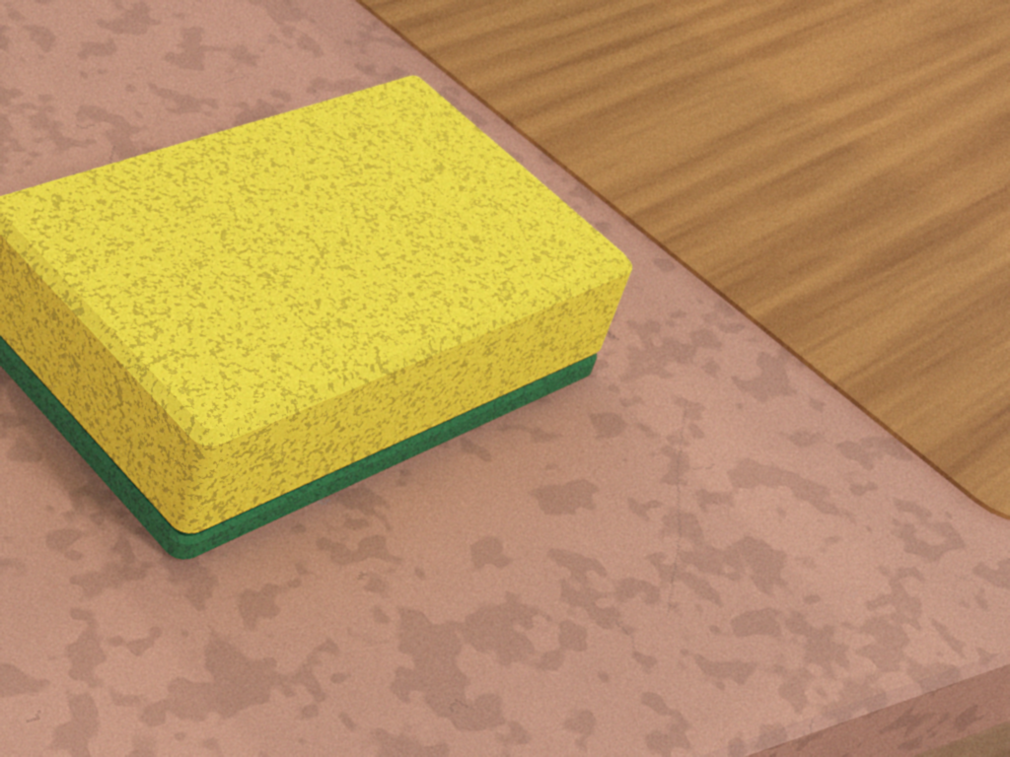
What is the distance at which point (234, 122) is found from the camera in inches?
17.54

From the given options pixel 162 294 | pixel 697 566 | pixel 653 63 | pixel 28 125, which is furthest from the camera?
pixel 653 63

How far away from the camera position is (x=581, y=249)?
0.390 metres

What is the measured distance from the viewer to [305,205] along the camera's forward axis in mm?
378

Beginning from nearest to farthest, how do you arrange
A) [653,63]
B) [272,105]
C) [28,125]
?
[28,125]
[272,105]
[653,63]

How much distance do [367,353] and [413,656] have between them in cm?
5.4

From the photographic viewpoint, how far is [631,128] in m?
0.484

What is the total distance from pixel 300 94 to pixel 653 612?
163 mm

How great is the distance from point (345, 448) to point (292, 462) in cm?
1.4

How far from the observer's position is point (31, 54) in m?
0.444

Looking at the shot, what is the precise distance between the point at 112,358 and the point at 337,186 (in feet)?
0.223

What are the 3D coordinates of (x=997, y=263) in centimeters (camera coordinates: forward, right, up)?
(48.3, 12.1, 2.8)

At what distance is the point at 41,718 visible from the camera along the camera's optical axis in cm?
31.5

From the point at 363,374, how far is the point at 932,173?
0.702ft

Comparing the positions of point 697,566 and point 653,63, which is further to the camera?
point 653,63

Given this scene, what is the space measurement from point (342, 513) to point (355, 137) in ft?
0.266

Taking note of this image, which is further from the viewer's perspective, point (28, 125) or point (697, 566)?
point (28, 125)

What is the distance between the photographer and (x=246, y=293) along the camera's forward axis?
35.5cm

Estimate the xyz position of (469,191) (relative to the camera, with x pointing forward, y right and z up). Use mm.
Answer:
(395, -7, 38)

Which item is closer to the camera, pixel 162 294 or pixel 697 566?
pixel 162 294

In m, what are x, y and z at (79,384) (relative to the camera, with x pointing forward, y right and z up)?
(0.349, -0.076, -0.001)

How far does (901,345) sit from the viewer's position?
44.7 cm

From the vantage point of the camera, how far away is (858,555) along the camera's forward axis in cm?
39.3
